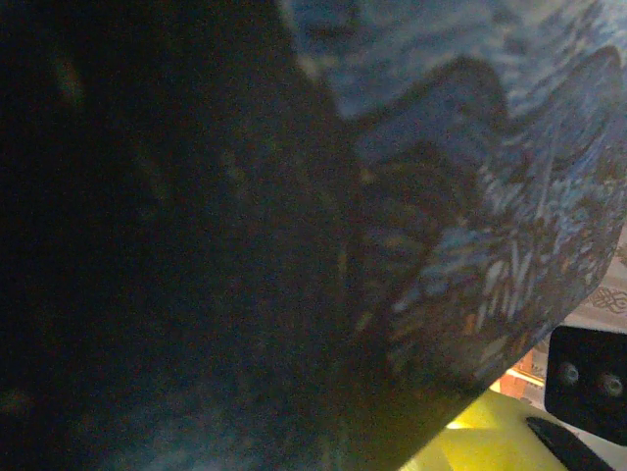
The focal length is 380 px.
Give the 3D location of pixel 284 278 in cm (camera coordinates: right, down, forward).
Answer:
(-0.4, 0.5, 4.3)

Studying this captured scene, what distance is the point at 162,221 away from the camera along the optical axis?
35 mm

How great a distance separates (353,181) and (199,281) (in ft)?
0.067

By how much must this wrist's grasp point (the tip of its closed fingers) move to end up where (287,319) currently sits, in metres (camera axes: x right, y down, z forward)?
(-0.005, -0.025, -0.049)

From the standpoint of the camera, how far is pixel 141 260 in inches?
1.38

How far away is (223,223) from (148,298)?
1.0 centimetres

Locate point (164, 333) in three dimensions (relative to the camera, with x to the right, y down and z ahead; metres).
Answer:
(-0.015, 0.010, 0.037)

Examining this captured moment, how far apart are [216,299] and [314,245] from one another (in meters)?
0.012

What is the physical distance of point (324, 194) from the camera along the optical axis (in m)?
0.043

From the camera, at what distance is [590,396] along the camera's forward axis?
5.91 inches

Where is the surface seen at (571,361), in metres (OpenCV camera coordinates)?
(0.107, 0.053, 0.159)

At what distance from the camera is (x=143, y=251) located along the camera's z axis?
1.38 inches

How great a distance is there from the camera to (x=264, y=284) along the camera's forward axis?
4.2 cm

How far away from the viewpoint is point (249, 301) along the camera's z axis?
41 millimetres

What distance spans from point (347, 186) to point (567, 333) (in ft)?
0.543

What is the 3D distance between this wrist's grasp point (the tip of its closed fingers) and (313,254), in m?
0.059

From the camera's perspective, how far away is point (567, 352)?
6.34 inches

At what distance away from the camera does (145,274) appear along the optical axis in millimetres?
35
